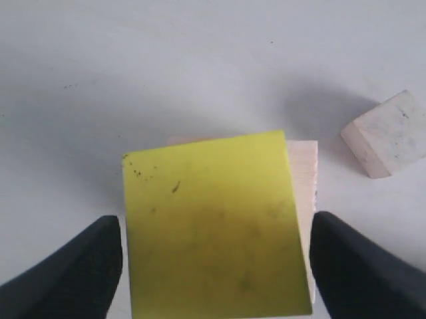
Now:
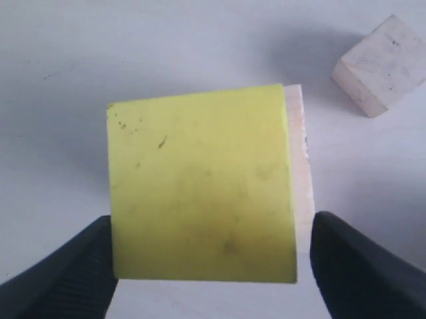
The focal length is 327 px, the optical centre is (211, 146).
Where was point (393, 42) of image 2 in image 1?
[403, 115]
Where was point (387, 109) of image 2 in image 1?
[390, 174]
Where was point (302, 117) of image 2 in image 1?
[315, 172]
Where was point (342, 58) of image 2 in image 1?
[354, 121]
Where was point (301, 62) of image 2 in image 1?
[314, 116]
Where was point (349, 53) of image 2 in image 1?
[361, 117]
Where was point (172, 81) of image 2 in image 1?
[189, 113]
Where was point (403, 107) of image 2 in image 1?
[403, 174]
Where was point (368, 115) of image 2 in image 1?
[370, 176]
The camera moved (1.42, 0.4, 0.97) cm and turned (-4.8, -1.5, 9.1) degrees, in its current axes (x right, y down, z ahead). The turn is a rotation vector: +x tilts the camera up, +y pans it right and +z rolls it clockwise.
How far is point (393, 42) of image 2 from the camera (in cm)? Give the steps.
Same point in image 1: (403, 115)
Lens distortion: small
Corrected for the turn = (403, 115) rotated by (4.8, 1.5, -9.1) degrees = (408, 55)
Shift in x = 408 - 393 = 15 px
Pixels from centre = 408 - 211 = 197 px
Depth = (focal length * move right - pixels from centre * move ahead) / shift = (327 * 1.42 - 197 * 0.97) / 15 = (464.34 - 191.09) / 15 = 273.25 / 15 = 18.2 cm
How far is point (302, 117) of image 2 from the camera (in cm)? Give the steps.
Same point in image 1: (315, 172)
Lens distortion: small
Corrected for the turn = (315, 172) rotated by (4.8, 1.5, -9.1) degrees = (325, 127)
Shift in x = 325 - 302 = 23 px
Pixels from centre = 325 - 211 = 114 px
Depth = (focal length * move right - pixels from centre * move ahead) / shift = (327 * 1.42 - 114 * 0.97) / 23 = (464.34 - 110.58) / 23 = 353.76 / 23 = 15.4 cm
